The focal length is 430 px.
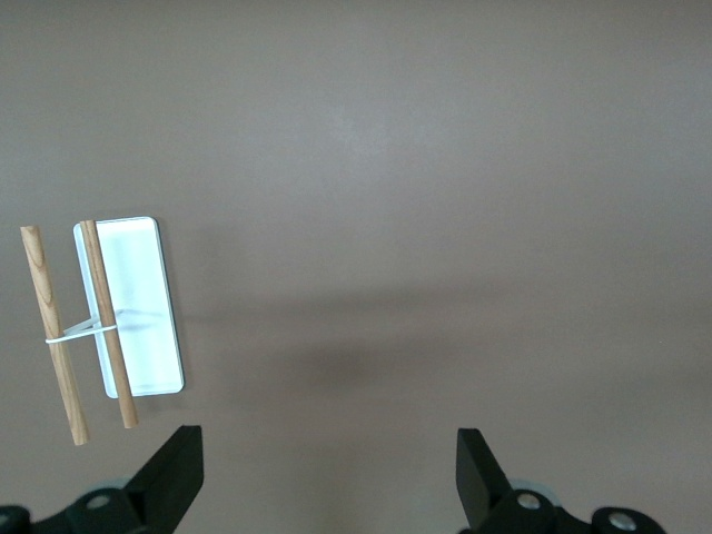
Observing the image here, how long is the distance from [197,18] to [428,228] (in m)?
0.38

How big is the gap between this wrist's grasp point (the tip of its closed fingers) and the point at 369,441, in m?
0.48

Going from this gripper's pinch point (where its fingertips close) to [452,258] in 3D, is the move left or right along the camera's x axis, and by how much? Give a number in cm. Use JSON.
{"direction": "right", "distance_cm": 13.1}

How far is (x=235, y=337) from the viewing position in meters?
0.58

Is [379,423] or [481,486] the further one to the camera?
[379,423]

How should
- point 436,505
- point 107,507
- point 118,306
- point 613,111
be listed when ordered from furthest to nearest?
point 436,505, point 118,306, point 613,111, point 107,507

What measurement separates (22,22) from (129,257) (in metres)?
0.30

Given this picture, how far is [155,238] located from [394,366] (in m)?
0.36

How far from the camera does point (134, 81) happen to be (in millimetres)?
528

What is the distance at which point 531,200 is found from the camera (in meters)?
0.55

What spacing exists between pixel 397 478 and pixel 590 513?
0.29 metres

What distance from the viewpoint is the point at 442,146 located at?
540mm

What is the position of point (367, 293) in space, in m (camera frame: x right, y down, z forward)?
(0.011, 0.028, 0.572)

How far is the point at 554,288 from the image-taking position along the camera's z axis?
57.0 centimetres

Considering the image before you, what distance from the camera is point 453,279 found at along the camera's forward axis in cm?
56.8

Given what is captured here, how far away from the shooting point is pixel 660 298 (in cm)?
57.1

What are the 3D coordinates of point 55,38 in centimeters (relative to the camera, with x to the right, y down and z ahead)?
(-37.0, -28.4, 52.1)

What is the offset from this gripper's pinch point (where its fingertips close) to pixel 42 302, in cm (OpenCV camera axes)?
(-31.4, -3.1, 27.4)

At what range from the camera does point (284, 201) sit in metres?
0.55

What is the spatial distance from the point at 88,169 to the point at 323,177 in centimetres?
30.0

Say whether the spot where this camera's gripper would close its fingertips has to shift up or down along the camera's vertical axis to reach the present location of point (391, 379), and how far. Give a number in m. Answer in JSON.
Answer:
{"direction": "down", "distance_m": 0.086}

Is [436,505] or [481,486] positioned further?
[436,505]

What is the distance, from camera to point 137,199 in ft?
1.81

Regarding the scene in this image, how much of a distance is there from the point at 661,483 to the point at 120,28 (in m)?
0.95

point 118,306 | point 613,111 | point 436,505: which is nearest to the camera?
point 613,111

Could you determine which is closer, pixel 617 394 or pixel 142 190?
pixel 142 190

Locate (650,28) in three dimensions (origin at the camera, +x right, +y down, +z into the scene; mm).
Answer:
(350, -293, 516)
